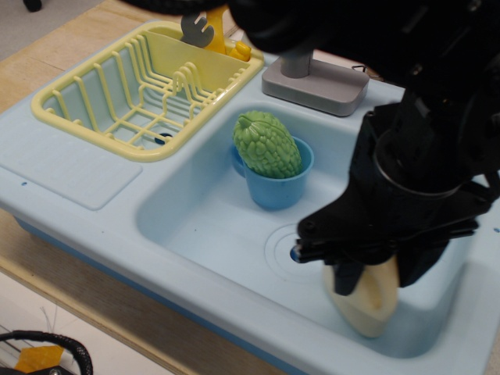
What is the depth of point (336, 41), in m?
0.129
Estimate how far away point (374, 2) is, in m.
0.120
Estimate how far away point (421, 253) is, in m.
0.260
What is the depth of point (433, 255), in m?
0.258
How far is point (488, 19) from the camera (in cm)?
12.8
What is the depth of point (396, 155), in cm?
20.7
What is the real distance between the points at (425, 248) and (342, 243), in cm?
4.8
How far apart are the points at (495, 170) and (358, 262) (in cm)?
8.4
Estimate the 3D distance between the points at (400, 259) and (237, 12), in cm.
22.4
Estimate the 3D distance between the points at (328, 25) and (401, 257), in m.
0.211
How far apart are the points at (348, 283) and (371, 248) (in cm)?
2.5
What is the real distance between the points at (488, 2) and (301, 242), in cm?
15.5
